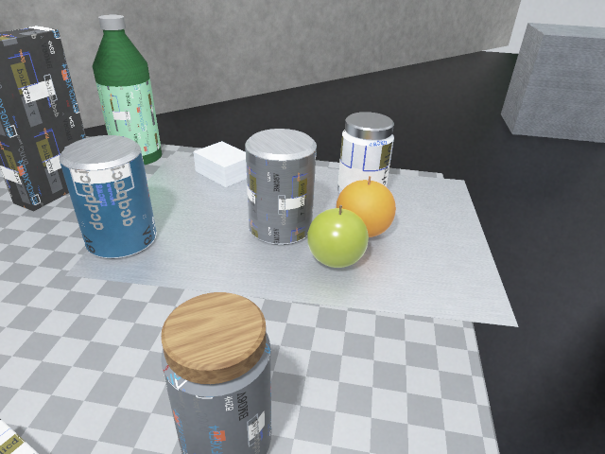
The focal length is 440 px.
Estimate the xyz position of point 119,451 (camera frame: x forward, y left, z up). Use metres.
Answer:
(0.298, 0.123, -0.151)

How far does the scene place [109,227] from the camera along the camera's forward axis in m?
0.44

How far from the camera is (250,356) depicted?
230 mm

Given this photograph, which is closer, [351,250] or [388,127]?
[351,250]

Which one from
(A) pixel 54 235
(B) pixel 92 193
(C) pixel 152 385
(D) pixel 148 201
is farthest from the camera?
(A) pixel 54 235

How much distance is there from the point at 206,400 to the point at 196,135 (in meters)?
2.39

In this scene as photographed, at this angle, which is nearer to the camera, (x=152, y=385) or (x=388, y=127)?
(x=152, y=385)

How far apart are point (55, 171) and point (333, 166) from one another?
368mm

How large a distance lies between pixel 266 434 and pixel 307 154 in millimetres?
261

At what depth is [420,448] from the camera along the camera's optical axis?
0.31 m

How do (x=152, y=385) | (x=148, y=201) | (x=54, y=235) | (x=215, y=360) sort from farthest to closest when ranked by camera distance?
(x=54, y=235), (x=148, y=201), (x=152, y=385), (x=215, y=360)

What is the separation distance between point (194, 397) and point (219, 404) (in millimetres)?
14

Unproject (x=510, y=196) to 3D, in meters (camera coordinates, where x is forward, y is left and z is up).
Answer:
(2.029, -0.955, 0.141)

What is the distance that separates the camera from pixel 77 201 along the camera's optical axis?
0.43m

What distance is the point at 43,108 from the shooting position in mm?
508

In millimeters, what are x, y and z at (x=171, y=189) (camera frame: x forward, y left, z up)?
(587, 173, 49)

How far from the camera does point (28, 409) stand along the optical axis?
12.64 inches

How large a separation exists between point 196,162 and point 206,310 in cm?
40.5

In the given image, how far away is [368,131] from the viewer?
51.5 cm

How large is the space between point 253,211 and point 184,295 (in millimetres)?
116

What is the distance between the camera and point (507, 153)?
2416 mm

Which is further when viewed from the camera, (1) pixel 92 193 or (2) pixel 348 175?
(2) pixel 348 175

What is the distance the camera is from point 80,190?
0.41 metres
